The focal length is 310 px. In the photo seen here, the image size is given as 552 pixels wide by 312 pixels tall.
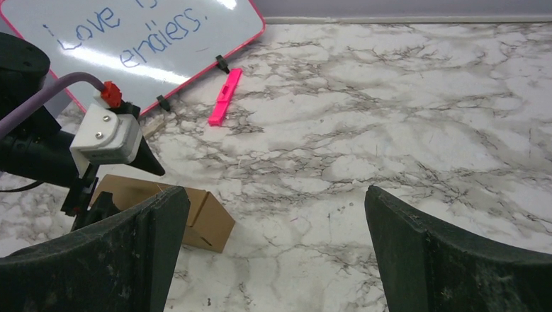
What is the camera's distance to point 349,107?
535 millimetres

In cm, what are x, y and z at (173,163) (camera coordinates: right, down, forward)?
(-18.7, 1.3, 56.7)

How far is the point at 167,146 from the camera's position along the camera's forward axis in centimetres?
59.5

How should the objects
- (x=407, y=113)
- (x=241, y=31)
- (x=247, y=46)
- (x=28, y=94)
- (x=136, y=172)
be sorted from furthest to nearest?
(x=247, y=46) → (x=241, y=31) → (x=136, y=172) → (x=407, y=113) → (x=28, y=94)

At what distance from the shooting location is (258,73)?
654 mm

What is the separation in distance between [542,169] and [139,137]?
0.490m

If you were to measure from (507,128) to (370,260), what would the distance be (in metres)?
0.285

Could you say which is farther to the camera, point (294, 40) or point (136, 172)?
point (294, 40)

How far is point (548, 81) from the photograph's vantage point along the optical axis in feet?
1.515

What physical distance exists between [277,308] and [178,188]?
298 mm

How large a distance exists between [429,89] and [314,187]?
264 millimetres

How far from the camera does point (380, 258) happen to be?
0.123 metres

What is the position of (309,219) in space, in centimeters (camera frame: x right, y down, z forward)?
(4.8, 9.0, 43.5)

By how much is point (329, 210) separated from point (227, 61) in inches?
17.51

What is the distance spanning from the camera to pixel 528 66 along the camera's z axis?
0.487 metres

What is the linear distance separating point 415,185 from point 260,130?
274mm

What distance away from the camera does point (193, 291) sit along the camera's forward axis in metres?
0.419

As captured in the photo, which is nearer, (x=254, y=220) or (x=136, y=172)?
(x=254, y=220)

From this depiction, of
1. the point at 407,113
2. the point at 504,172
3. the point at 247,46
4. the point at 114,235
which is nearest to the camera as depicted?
the point at 114,235

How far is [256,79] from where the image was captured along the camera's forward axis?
25.33 inches

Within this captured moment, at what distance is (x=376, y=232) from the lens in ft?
0.418

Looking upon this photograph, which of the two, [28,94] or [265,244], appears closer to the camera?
[28,94]

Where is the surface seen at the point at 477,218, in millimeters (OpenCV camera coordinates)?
(254, 79, 376)
